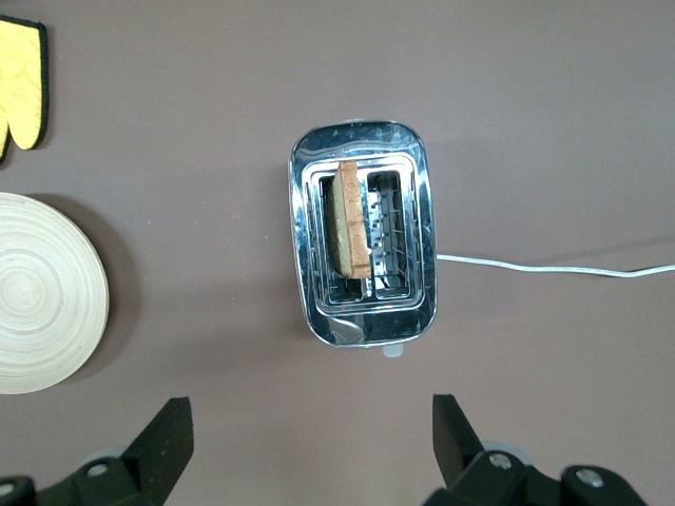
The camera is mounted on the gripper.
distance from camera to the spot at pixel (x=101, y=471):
10.3 centimeters.
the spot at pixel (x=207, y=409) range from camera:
64.7 centimeters.
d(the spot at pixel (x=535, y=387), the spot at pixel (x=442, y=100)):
46.8 centimeters.
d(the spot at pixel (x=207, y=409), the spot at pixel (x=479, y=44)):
69.5 centimeters.
